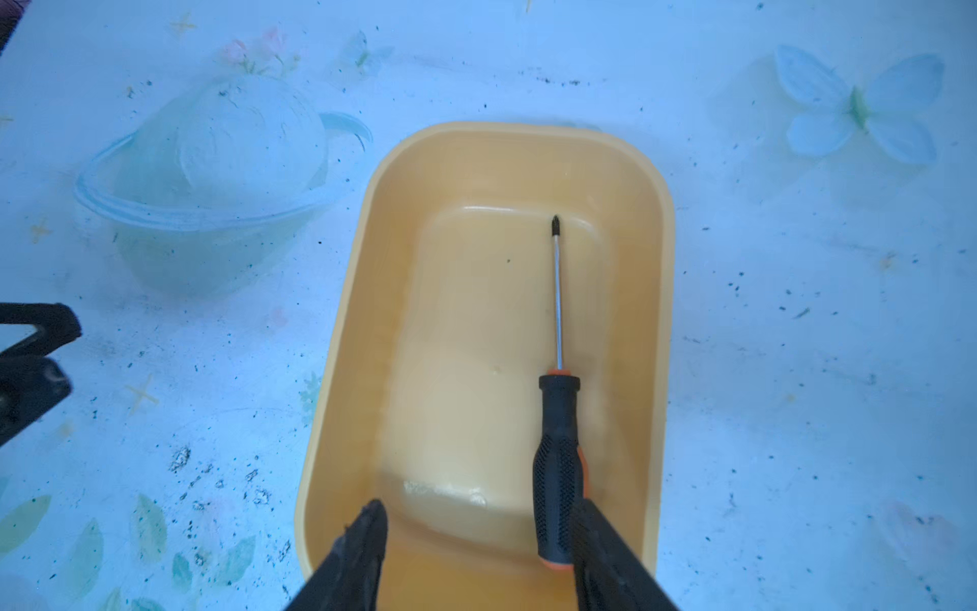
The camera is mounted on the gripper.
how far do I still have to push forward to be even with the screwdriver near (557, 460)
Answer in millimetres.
79
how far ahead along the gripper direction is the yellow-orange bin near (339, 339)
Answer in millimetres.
98
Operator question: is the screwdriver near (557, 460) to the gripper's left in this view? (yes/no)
no
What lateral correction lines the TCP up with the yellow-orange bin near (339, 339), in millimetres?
left by 74
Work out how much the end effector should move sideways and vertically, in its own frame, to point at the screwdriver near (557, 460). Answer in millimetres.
right by 46 / down by 69
